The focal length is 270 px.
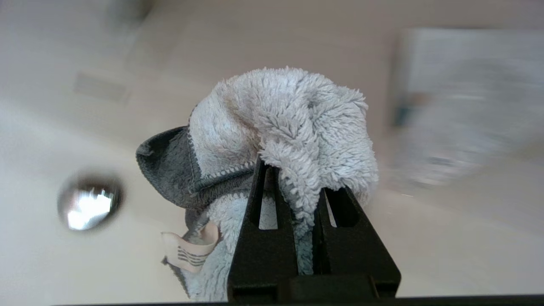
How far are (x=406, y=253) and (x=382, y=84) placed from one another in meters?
0.17

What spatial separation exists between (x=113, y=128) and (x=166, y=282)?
188 millimetres

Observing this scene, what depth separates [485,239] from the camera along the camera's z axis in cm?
26.8

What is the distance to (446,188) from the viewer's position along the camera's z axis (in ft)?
0.95

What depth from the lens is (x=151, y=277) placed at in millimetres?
293

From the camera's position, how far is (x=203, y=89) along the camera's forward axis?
0.28 meters

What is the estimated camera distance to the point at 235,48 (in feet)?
0.97

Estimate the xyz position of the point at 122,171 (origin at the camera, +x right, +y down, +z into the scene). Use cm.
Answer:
(-19.5, 2.4, 35.2)

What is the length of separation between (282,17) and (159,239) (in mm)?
284

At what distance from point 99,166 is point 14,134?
12.7 cm

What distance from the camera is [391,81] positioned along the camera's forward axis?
0.29 meters

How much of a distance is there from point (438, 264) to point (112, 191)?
0.37 metres

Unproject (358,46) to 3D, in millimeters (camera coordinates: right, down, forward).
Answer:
(91, -115, 293)

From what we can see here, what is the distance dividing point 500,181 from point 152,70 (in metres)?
0.39

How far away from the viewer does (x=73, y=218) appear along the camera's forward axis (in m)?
0.32

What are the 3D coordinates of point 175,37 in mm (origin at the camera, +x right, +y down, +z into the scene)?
(-107, -126, 298)

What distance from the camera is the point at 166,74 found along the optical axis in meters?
0.28

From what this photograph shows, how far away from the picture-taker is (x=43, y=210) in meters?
0.33
